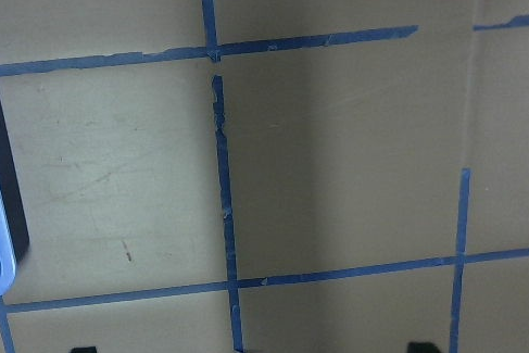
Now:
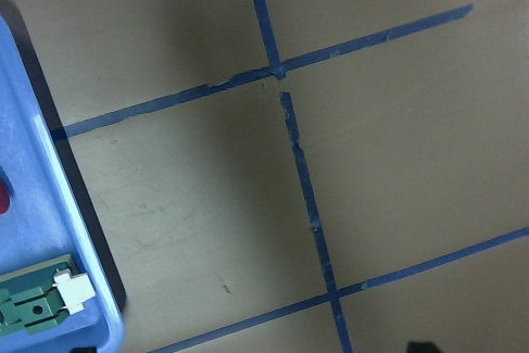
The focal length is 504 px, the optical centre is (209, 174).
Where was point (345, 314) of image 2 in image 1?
[242, 306]
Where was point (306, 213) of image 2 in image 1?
[219, 199]
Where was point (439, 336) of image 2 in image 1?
[331, 346]
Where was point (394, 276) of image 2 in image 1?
[296, 279]
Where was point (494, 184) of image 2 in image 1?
[410, 209]
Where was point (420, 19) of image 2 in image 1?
[362, 31]
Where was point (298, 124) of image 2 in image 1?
[224, 110]
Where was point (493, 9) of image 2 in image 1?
[437, 36]
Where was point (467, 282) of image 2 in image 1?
[368, 300]
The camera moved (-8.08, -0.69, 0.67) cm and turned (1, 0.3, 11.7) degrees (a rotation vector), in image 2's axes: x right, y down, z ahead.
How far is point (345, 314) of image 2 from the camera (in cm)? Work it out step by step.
In image 1: (242, 306)
Lens distortion: small
Corrected for the turn = (242, 306) rotated by (-1, -0.3, -11.7) degrees = (267, 306)
Parallax in x = 267 - 345 = -78 px
Pixels from centre = 267 - 209 = 58 px
Depth = (focal length · move right - pixels from centre · move ahead) / parallax = (504 · (-8.08) - 58 · 0.67) / (-78) = (-4072.32 - 38.86) / (-78) = -4111.18 / (-78) = 52.7 cm
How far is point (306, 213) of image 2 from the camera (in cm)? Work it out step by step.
In image 1: (219, 199)
Lens distortion: small
Corrected for the turn = (219, 199) rotated by (-1, -0.3, -11.7) degrees = (222, 205)
Parallax in x = 222 - 306 = -84 px
Pixels from centre = 222 - 209 = 13 px
Depth = (focal length · move right - pixels from centre · move ahead) / parallax = (504 · (-8.08) - 13 · 0.67) / (-84) = (-4072.32 - 8.71) / (-84) = -4081.03 / (-84) = 48.6 cm
